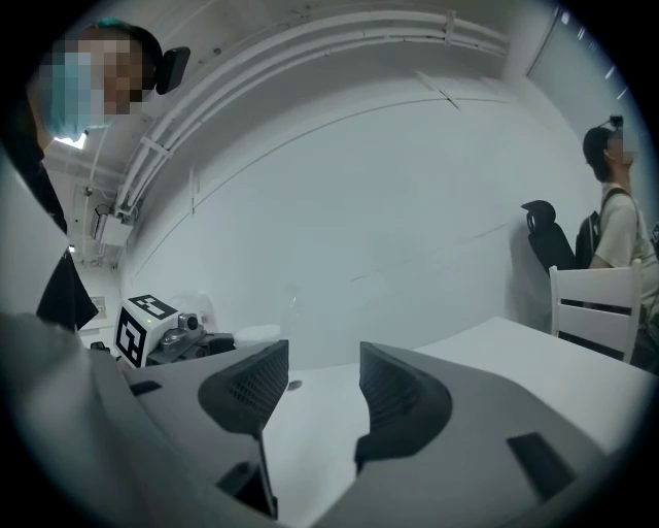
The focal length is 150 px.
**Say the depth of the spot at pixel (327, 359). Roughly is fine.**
810mm

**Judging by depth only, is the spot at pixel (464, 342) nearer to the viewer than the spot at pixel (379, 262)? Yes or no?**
Yes

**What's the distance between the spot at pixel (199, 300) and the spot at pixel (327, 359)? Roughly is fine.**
1065mm

